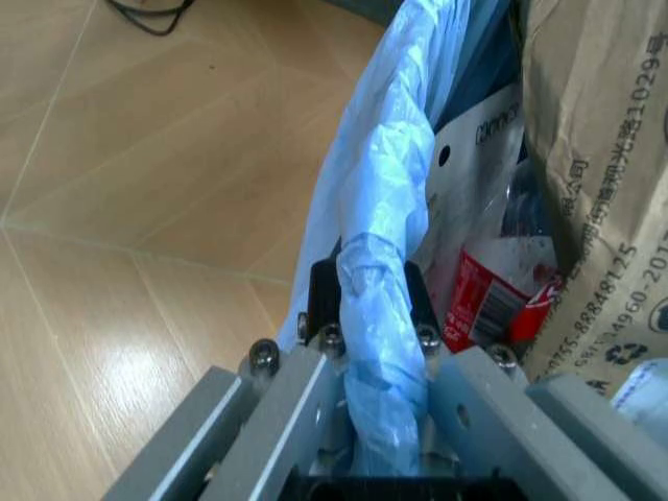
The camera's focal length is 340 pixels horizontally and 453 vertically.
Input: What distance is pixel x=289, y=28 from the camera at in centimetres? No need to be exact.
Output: 86
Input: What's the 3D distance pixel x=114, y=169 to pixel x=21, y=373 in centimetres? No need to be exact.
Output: 29
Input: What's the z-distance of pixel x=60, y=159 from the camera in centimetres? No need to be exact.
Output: 63
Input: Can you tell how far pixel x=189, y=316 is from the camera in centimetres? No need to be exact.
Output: 60
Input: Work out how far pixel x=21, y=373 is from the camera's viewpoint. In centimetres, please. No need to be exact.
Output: 52
